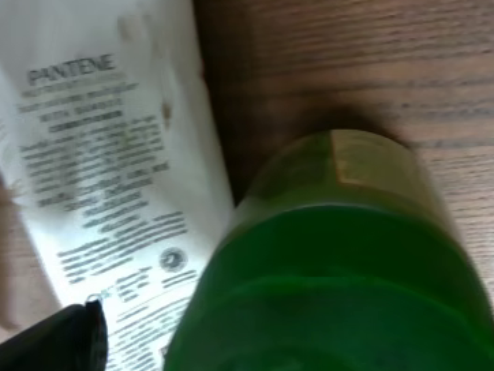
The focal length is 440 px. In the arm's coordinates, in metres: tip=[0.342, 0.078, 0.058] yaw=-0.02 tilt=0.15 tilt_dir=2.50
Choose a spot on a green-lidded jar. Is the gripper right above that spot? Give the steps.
Green-lidded jar: pixel (339, 329)
Where the gripper would land: (311, 206)
Error right in the image: about 0.011 m
Error up in the image: about 0.021 m (measured in the arm's xy plane; from this camera angle, the point appears below the landing spot)
Image right, in the arm's axes = (cos(yaw), sin(yaw)) = (cos(-0.02), sin(-0.02)) = (1.000, -0.020)
Image up, in the arm's axes = (-sin(yaw), cos(yaw)) = (0.020, 1.000)
Move = error right * image right + error up * image up = 0.011 * (1.000, -0.020) + 0.021 * (0.020, 1.000) = (0.011, 0.021) m
Goal = tip + move = (0.342, 0.078) + (0.011, 0.021) = (0.353, 0.099) m
Distance to move = sqrt(0.011^2 + 0.021^2) = 0.024 m
Lined up (within 0.02 m)? 0.024 >= 0.02, so no
